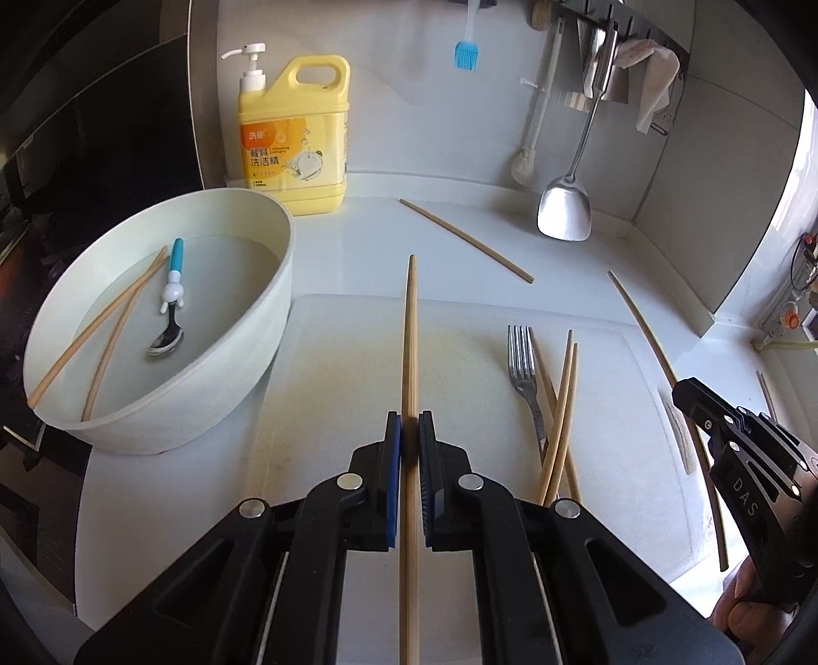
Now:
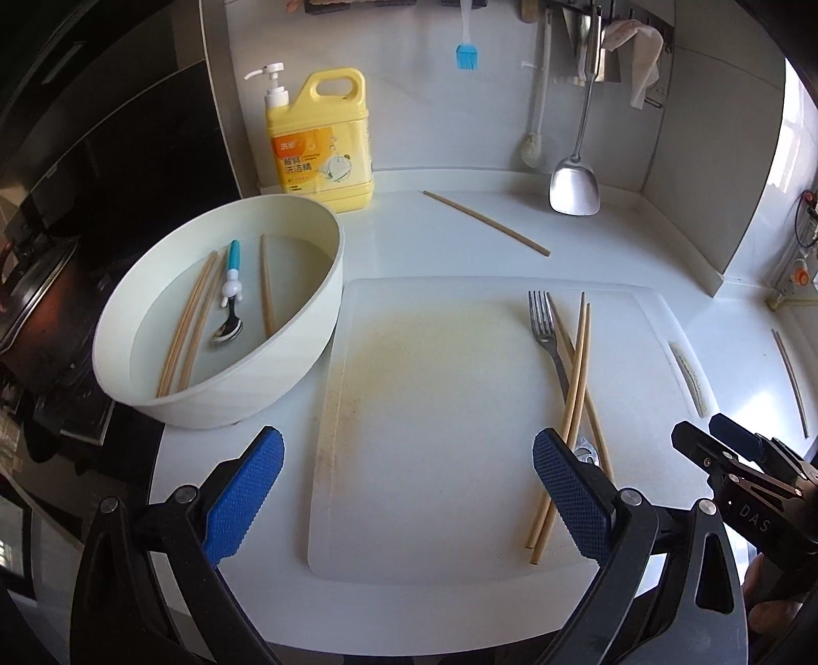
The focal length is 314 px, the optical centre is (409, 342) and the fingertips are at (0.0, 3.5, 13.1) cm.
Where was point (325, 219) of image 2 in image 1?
[280, 221]
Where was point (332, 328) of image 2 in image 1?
[274, 350]
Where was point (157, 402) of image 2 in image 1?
[79, 427]
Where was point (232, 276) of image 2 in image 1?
[174, 278]
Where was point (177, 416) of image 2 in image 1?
[103, 439]
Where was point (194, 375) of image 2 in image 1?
[121, 395]
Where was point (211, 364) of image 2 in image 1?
[145, 382]
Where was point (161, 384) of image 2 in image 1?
[88, 404]
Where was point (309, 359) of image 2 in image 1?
[242, 388]
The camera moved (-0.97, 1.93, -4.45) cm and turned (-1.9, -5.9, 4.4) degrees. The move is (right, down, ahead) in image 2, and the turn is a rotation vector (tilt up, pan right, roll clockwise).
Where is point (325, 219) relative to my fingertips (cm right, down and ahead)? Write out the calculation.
Same point in image 1: (280, 221)
Lens distortion: too large to triangulate
Depth ≈ 30.1 cm
Right of the camera ≈ -8.7 cm
Down from the camera ≈ -12.8 cm
From the fingertips = (right, down, depth) - fingertips = (-8.7, -12.8, 30.1) - (0.0, 3.5, 13.1) = (-8.7, -16.3, 17.0) cm
Between the fingers? no
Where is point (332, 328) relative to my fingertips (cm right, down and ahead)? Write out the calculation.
Same point in image 1: (274, 350)
Lens distortion: too large to triangulate
Depth ≈ 26.1 cm
Right of the camera ≈ -6.6 cm
Down from the camera ≈ -1.2 cm
From the fingertips = (right, down, depth) - fingertips = (-6.6, -1.2, 26.1) - (0.0, 3.5, 13.1) = (-6.6, -4.7, 13.0) cm
Between the fingers? no
